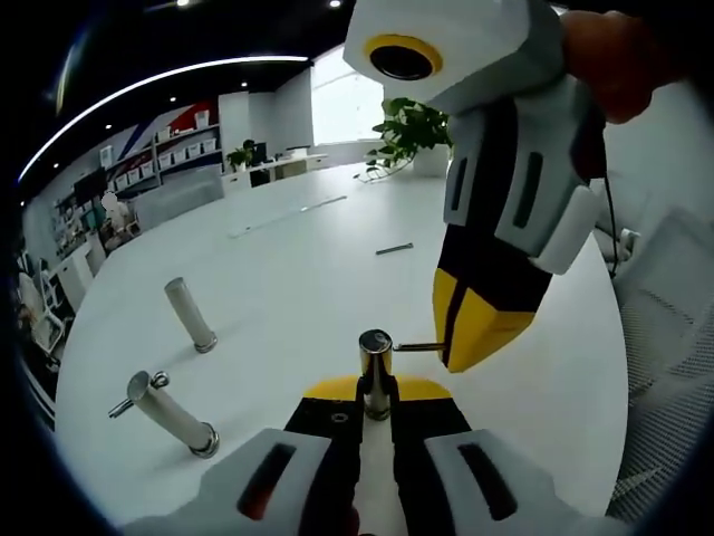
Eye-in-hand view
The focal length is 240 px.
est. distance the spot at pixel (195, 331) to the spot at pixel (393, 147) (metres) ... 0.76
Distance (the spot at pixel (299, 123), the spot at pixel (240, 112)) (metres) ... 1.53
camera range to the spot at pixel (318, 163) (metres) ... 3.03
